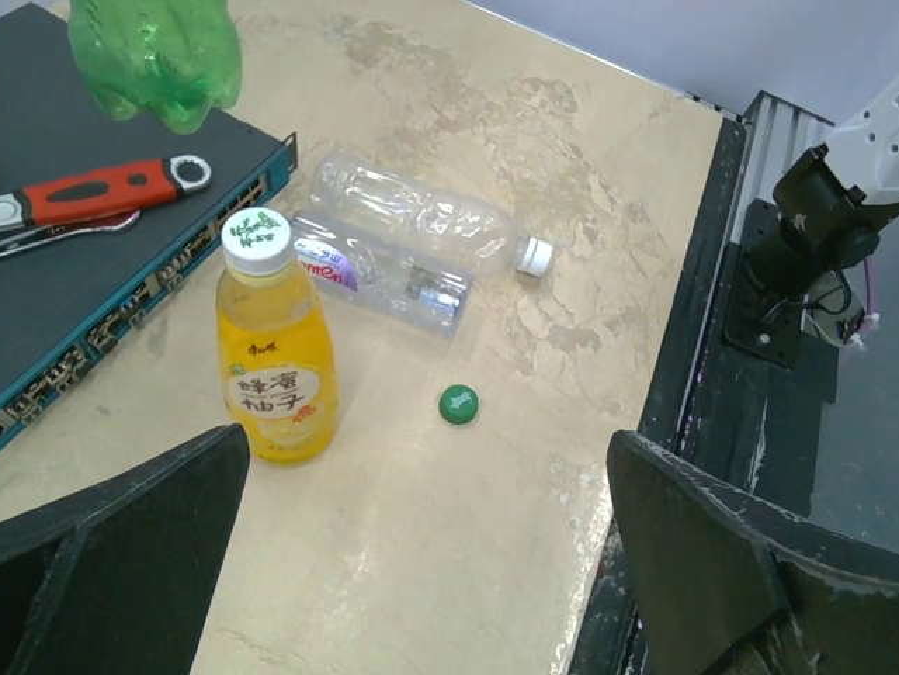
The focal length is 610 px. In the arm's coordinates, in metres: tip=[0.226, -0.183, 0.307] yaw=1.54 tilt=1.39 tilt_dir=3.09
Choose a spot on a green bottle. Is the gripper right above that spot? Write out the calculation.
Green bottle: pixel (156, 48)
Where the gripper would land: (381, 610)
Error right in the image ≈ -0.104 m
Error up in the image ≈ 0.151 m
Image right, in the arm's axes = (cos(yaw), sin(yaw)) = (cos(1.54), sin(1.54)) = (0.031, 1.000)
Image up, in the arm's axes = (-sin(yaw), cos(yaw)) = (-1.000, 0.031)
Move = error right × image right + error up × image up = -0.104 × (0.031, 1.000) + 0.151 × (-1.000, 0.031) = (-0.154, -0.099) m
Goal = tip + move = (0.226, -0.183) + (-0.154, -0.099) = (0.072, -0.282) m
Length of the move = √((-0.154)² + (-0.099)²) = 0.183 m
Lined up (within 0.02 m)? 0.183 ≥ 0.02, so no
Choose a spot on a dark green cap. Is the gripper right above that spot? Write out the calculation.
Dark green cap: pixel (458, 400)
Where the gripper would land: (381, 610)
Error right in the image ≈ 0.048 m
Error up in the image ≈ 0.151 m
Image right, in the arm's axes = (cos(yaw), sin(yaw)) = (cos(1.54), sin(1.54)) = (0.031, 1.000)
Image up, in the arm's axes = (-sin(yaw), cos(yaw)) = (-1.000, 0.031)
Move = error right × image right + error up × image up = 0.048 × (0.031, 1.000) + 0.151 × (-1.000, 0.031) = (-0.150, 0.053) m
Goal = tip + move = (0.226, -0.183) + (-0.150, 0.053) = (0.076, -0.130) m
Length of the move = √((-0.150)² + 0.053²) = 0.159 m
Lined up (within 0.02 m)? 0.159 ≥ 0.02, so no
